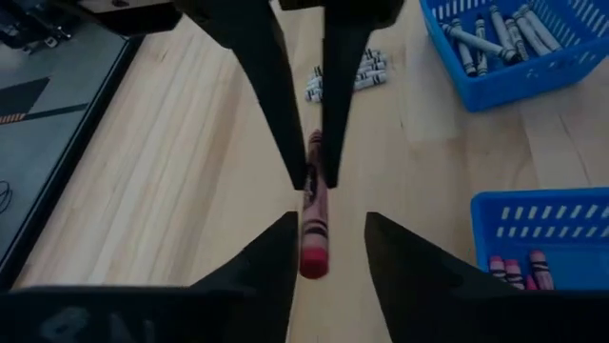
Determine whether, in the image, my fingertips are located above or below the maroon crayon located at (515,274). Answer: The fingertips appear above the maroon crayon located at (515,274) in the image.
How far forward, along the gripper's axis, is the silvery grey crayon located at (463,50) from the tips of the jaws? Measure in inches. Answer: Approximately 8.6 in.
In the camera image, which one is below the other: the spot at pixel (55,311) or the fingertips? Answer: The spot at pixel (55,311) appears below the fingertips in the camera image.
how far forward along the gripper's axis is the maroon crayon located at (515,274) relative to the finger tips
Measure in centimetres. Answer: I'd say 6.8 cm.
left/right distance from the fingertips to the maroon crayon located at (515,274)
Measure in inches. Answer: It comes to 4.9 in right.
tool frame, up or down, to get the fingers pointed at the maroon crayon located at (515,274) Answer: It's down.
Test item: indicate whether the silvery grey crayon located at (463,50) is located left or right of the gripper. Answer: Should be right.
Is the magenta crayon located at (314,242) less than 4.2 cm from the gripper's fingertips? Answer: Yep
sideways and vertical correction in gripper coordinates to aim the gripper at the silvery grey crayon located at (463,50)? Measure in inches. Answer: Shift 5.5 in right and 2.6 in up.
